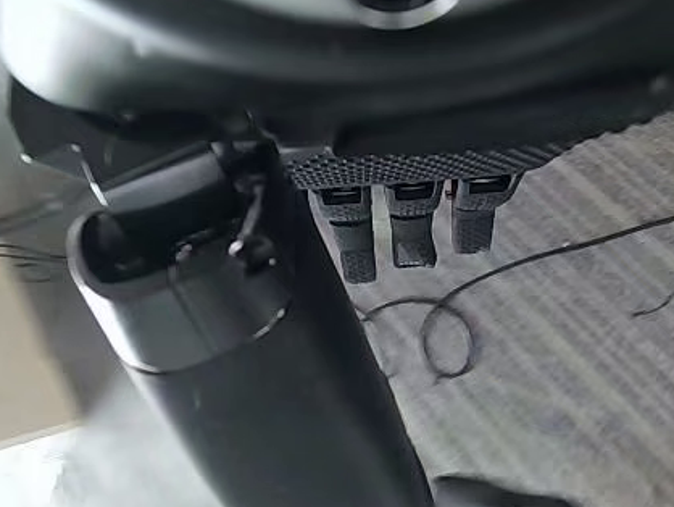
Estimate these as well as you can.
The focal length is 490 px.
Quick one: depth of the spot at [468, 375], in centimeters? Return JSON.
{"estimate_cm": 69.5}

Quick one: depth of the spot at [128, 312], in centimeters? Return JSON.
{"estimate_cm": 6.4}

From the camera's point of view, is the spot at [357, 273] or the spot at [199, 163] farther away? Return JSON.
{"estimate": "spot at [357, 273]"}

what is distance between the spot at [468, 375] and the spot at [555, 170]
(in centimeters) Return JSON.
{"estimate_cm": 30.2}

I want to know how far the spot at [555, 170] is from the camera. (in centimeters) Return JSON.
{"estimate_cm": 61.1}

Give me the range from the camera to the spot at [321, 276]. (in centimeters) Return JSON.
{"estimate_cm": 7.5}

